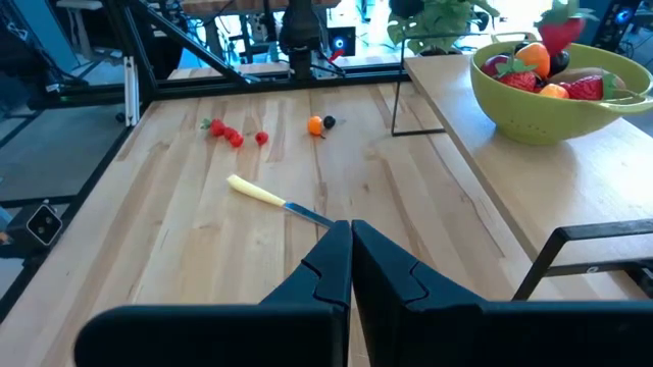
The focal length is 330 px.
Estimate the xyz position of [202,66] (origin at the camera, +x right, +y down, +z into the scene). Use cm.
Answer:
(-32.8, -31.2, 88.9)

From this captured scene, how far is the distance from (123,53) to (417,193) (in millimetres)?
656

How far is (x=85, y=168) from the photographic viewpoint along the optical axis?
2.002ft

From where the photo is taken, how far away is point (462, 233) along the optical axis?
44.1 centimetres

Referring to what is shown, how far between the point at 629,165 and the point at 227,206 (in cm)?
47.6

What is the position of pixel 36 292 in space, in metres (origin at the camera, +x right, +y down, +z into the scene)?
(-0.348, 0.133, 0.396)

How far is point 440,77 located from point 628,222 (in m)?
0.29

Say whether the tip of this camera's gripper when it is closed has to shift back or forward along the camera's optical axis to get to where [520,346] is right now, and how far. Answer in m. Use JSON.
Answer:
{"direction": "back", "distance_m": 0.074}

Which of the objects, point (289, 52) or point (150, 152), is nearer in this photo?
point (150, 152)

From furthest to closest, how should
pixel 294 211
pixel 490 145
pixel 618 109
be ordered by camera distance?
1. pixel 294 211
2. pixel 490 145
3. pixel 618 109

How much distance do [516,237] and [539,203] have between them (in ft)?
0.13

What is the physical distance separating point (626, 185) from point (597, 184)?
25mm

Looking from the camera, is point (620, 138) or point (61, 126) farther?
point (61, 126)

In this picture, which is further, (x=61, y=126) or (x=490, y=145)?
(x=61, y=126)

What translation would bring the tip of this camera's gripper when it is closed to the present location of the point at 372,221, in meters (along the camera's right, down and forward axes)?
(0.057, 0.036, 0.354)

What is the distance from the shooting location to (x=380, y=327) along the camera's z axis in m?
0.07

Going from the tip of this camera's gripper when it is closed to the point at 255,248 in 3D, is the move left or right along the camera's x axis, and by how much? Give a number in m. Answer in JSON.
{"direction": "left", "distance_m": 0.101}

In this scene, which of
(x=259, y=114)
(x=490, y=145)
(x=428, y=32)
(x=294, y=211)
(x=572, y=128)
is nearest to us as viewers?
(x=572, y=128)

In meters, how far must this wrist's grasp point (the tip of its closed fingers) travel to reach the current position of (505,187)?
0.24

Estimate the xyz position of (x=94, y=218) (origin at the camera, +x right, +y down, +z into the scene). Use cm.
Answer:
(-34.0, 5.4, 48.6)

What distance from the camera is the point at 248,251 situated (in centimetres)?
43.2

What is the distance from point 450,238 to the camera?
0.44m

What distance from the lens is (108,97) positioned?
2.495ft

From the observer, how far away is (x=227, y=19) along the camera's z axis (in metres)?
1.93

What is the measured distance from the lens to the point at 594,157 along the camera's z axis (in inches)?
12.73

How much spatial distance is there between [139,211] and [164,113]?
310 millimetres

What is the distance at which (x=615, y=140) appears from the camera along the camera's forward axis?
0.34m
